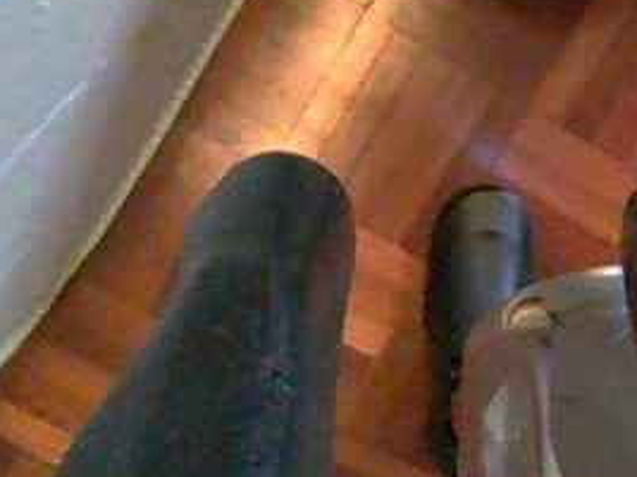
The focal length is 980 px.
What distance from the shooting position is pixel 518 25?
614 millimetres

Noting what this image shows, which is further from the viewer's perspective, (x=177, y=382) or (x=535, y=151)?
(x=535, y=151)

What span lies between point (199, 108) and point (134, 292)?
0.13 meters

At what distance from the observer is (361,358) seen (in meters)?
0.67

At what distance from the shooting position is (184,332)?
0.232 ft

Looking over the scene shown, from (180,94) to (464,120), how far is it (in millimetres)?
182

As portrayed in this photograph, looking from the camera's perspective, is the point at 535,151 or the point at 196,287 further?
the point at 535,151

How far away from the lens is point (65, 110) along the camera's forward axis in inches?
16.89

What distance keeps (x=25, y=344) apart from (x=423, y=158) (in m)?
0.30

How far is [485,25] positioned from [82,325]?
0.34m

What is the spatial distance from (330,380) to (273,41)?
573 millimetres

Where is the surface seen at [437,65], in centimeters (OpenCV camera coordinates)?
(7.7, -11.2, 62.5)

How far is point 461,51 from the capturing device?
0.62 m

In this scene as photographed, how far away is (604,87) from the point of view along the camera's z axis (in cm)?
61.7

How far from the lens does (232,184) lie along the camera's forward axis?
97 millimetres

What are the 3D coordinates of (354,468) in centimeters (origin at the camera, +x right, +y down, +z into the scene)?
(2.5, 15.7, 68.3)

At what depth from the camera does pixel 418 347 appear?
0.67 meters

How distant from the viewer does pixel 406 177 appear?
645mm

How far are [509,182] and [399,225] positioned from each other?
3.09 inches

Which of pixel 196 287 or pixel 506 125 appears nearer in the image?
pixel 196 287

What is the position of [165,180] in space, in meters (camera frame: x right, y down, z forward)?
(-0.101, -0.039, 0.660)
